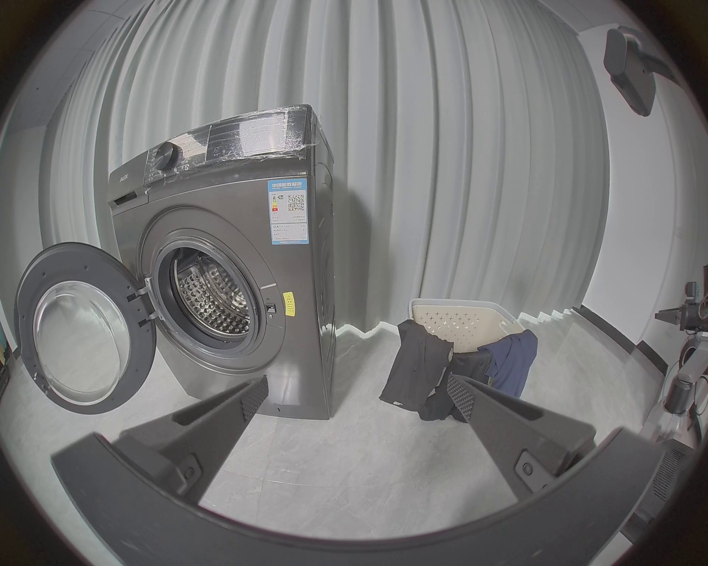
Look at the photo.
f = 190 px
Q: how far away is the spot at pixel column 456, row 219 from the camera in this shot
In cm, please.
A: Somewhere near 81.1 centimeters.
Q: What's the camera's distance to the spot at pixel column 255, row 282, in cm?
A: Around 36.3 centimeters.
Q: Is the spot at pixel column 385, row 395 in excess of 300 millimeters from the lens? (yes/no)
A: Yes.
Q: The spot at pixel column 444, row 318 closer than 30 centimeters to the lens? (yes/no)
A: No.
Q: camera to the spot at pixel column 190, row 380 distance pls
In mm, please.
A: Maybe 503 millimeters.
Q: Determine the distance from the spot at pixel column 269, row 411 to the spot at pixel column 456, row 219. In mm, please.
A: Roughly 1097 millimeters.
